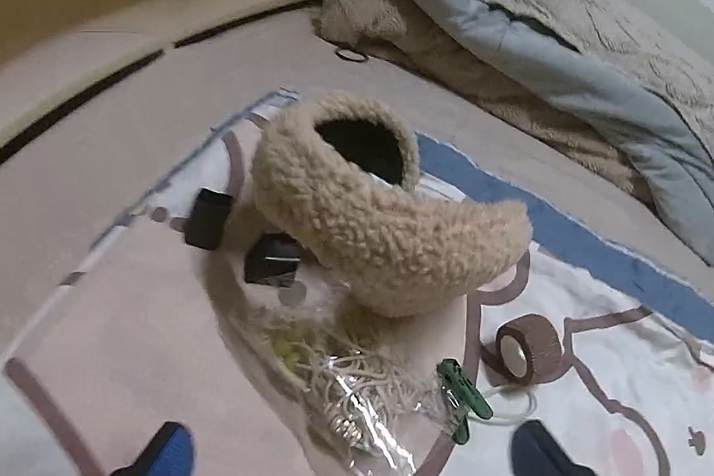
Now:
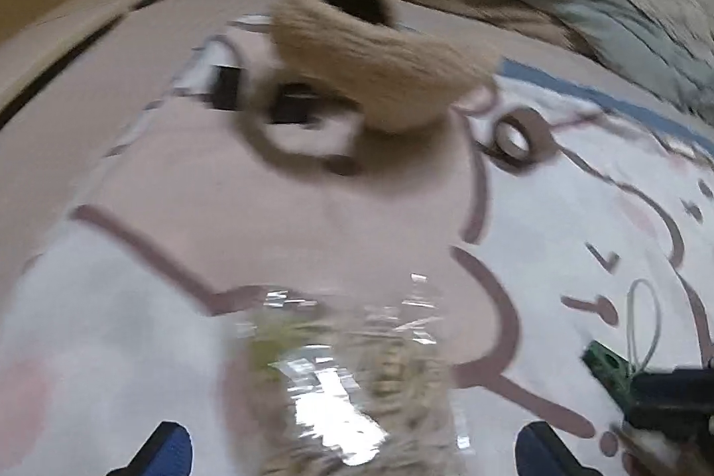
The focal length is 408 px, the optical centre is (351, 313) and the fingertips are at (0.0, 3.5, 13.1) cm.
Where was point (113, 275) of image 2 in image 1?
[36, 458]
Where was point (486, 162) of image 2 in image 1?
[479, 374]
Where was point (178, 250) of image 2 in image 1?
[97, 447]
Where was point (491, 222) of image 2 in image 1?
[449, 466]
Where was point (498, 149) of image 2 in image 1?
[499, 358]
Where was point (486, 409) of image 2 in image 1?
out of view
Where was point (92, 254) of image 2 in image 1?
[18, 427]
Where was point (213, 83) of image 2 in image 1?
[191, 211]
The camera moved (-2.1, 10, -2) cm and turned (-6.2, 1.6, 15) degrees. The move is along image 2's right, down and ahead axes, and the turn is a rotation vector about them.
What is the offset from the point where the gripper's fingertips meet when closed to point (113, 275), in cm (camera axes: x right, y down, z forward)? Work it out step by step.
Match in image 1: (36, 458)
Lens distortion: too large to triangulate
Estimated depth ≈ 15.7 cm
Right of the camera ≈ -10.4 cm
Down from the camera ≈ -1.7 cm
From the fingertips = (right, down, depth) - fingertips = (-10.4, -1.7, 15.7) - (0.0, 3.5, 13.1) = (-10.4, -5.2, 2.6) cm
Would closing now pinch that exact spot? no
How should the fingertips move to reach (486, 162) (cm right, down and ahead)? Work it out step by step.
Match in image 1: (479, 374)
Lens distortion: too large to triangulate
Estimated depth ≈ 26.9 cm
Right of the camera ≈ 9.8 cm
Down from the camera ≈ -11.0 cm
From the fingertips = (right, down, depth) - fingertips = (9.8, -11.0, 26.9) - (0.0, 3.5, 13.1) = (9.8, -14.5, 13.8) cm
Would closing now pinch that exact spot? no
